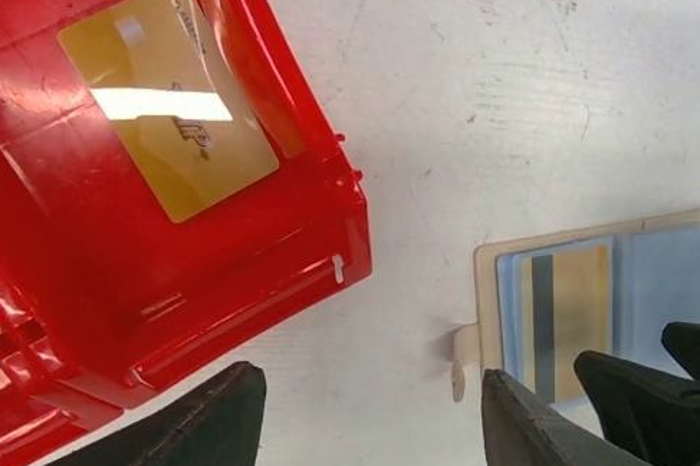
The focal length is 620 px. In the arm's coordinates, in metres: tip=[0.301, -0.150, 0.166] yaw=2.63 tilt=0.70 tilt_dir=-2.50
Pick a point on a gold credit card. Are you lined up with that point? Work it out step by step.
Gold credit card: at (141, 49)
Where the gripper would land, going straight down: (290, 284)
Error right in the picture ≈ -0.052 m
Error up in the picture ≈ 0.094 m
Picture right, in the arm's axes = (cos(yaw), sin(yaw)) = (cos(2.63), sin(2.63)) = (-0.872, 0.490)
Picture up, in the arm's axes = (-sin(yaw), cos(yaw)) = (-0.490, -0.872)
Move = error right × picture right + error up × picture up = -0.052 × (-0.872, 0.490) + 0.094 × (-0.490, -0.872) = (-0.001, -0.107) m
Goal = tip + move = (0.301, -0.150) + (-0.001, -0.107) = (0.300, -0.257) m
Distance to move = √((-0.001)² + (-0.107)²) = 0.107 m
Lined up (within 0.02 m)? 0.107 ≥ 0.02, so no
